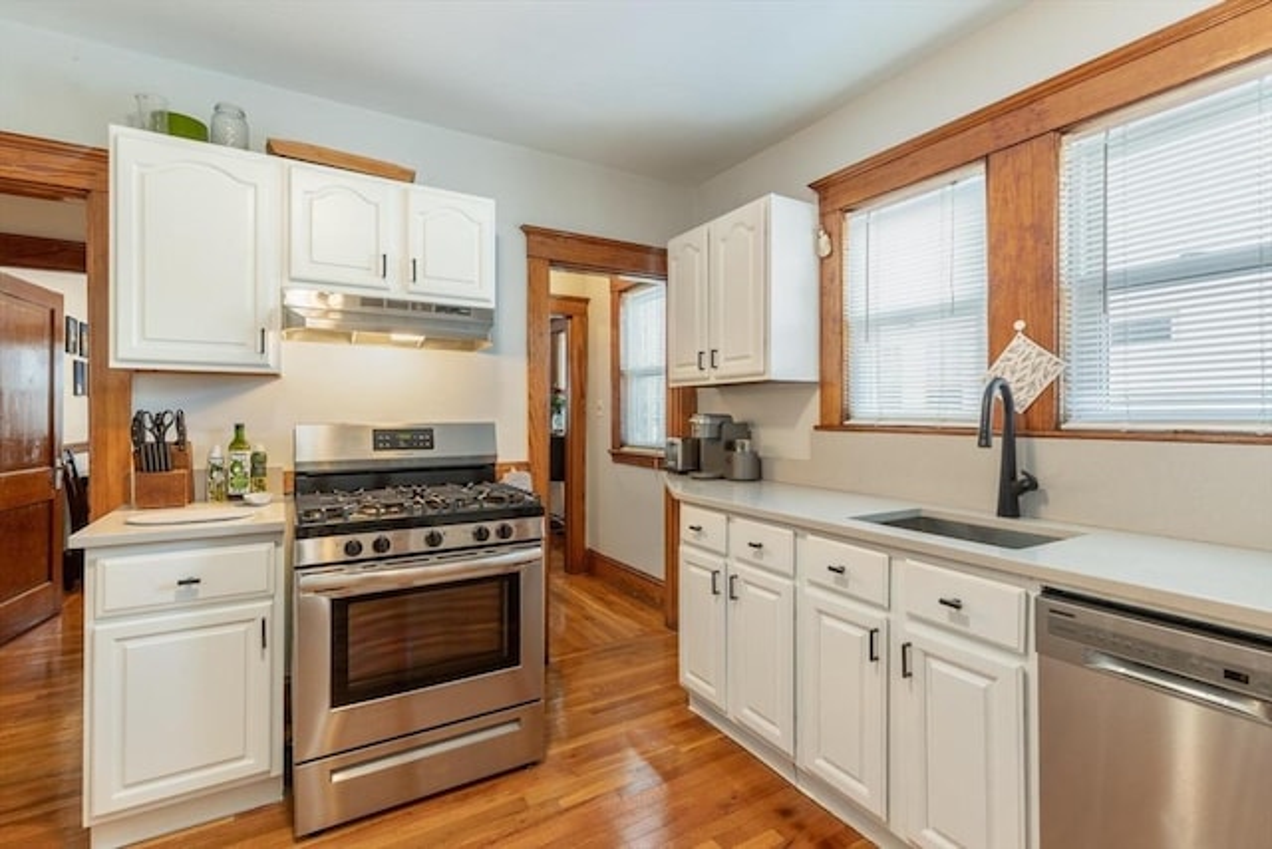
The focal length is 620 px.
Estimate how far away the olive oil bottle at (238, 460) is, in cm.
232.0
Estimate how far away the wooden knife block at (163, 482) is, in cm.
215.6
